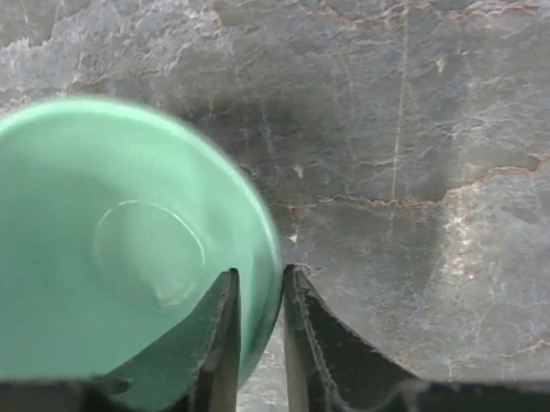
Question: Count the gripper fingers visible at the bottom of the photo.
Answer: Two

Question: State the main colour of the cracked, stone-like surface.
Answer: Grey

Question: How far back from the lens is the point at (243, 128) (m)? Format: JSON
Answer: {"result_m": 0.196}

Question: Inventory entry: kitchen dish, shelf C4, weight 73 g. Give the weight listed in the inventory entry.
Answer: The listed weight is 73 g.

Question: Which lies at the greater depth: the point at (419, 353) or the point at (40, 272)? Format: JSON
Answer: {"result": "point at (419, 353)"}

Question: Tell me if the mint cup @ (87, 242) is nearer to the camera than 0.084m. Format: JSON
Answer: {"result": false}

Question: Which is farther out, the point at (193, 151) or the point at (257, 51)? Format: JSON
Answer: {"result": "point at (257, 51)"}

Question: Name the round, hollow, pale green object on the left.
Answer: A bowl

